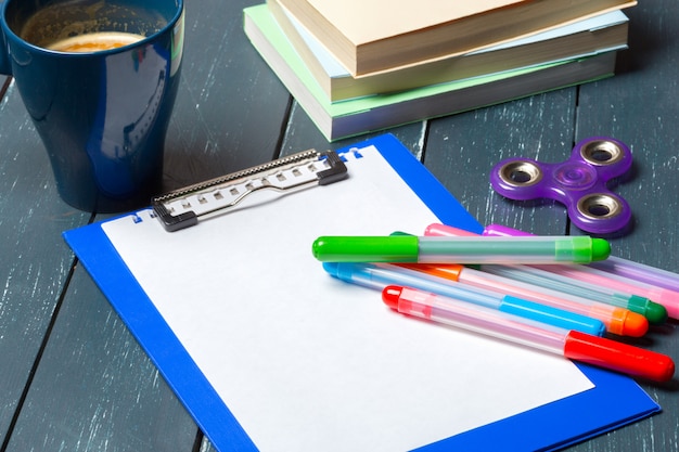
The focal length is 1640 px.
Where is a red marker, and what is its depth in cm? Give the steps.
Pixel: (532, 334)
Opposite edges: (382, 293), (673, 371)
Span in pixels = √((673 − 382)² + (371 − 293)²) = 301 px
True span ≈ 13.1 cm
Distance = focal length × true span / span in pixels = 1640 × 13.1 / 301 = 71.4 cm
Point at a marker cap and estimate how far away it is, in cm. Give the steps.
Pixel: (618, 357)
Opposite edges: (565, 343), (674, 372)
Span in pixels = √((674 − 565)² + (372 − 343)²) = 113 px
True span ≈ 4.8 cm
Distance = focal length × true span / span in pixels = 1640 × 4.8 / 113 = 69.7 cm
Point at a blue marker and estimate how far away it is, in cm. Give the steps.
Pixel: (460, 293)
Opposite edges: (323, 262), (603, 327)
Span in pixels = √((603 − 323)² + (327 − 262)²) = 287 px
True span ≈ 12.9 cm
Distance = focal length × true span / span in pixels = 1640 × 12.9 / 287 = 73.7 cm
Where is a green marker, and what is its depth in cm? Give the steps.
Pixel: (460, 248)
Opposite edges: (312, 248), (610, 250)
Span in pixels = √((610 − 312)² + (250 − 248)²) = 298 px
True span ≈ 13.5 cm
Distance = focal length × true span / span in pixels = 1640 × 13.5 / 298 = 74.3 cm
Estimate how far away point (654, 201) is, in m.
0.818
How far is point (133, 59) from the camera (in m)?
0.739
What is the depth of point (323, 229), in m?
0.793
